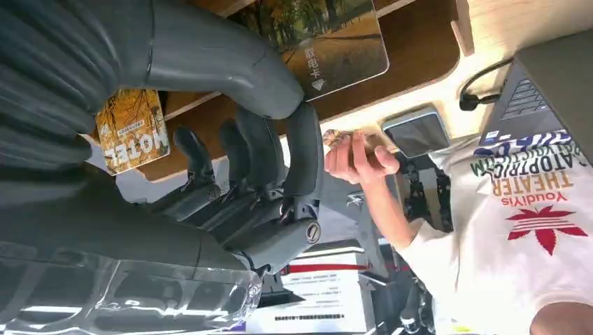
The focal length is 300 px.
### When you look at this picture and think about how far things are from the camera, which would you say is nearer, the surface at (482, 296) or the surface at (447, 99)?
surface at (447, 99)

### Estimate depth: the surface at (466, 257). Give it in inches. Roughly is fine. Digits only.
28

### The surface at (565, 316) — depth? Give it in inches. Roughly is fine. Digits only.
23

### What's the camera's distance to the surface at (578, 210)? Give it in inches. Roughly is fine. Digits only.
26

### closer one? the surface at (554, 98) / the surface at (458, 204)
surface at (554, 98)

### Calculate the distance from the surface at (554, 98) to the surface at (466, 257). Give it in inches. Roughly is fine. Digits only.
21

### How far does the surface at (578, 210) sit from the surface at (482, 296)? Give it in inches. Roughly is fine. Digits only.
11

